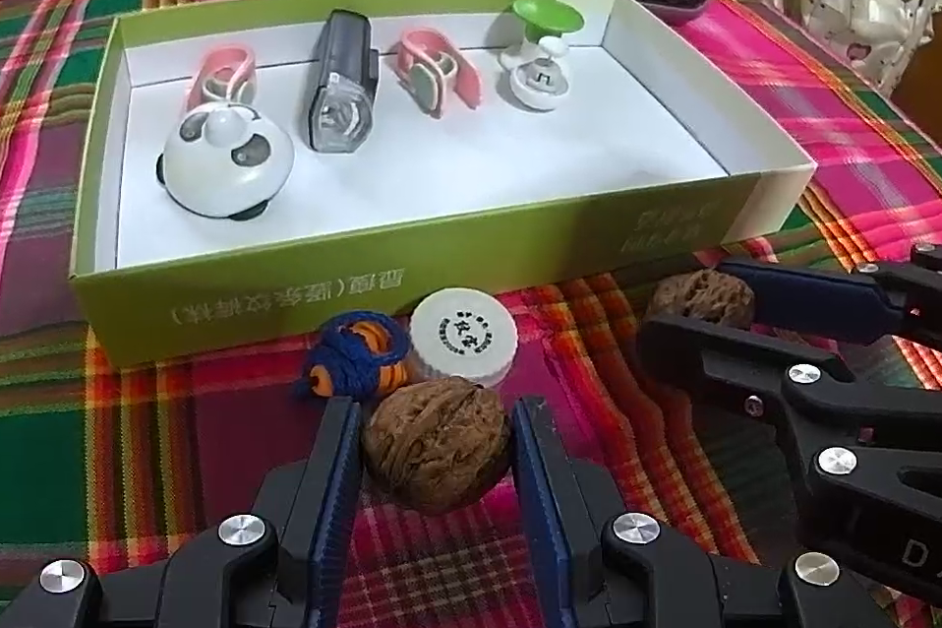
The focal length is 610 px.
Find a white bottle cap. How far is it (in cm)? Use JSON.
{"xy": [463, 336], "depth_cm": 14.4}
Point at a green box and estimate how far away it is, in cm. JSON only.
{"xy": [437, 280], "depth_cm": 15.9}
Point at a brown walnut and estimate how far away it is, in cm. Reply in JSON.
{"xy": [434, 444], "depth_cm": 10.7}
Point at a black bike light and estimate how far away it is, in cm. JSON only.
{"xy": [343, 83], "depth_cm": 19.6}
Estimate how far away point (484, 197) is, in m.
0.206
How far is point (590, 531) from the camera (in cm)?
7.7
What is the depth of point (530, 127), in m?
0.239
